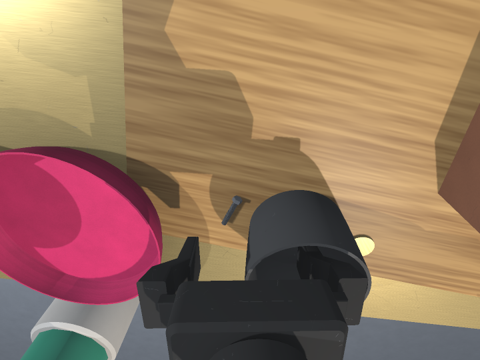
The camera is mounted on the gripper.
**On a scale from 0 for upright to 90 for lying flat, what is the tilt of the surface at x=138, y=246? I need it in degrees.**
around 90 deg

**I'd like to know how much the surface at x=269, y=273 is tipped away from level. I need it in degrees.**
around 88 deg

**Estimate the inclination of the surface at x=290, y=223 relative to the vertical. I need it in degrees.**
around 1 deg

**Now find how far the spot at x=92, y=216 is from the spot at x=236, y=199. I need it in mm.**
around 110 mm

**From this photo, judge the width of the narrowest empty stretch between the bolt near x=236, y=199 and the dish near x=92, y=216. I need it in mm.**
around 45 mm

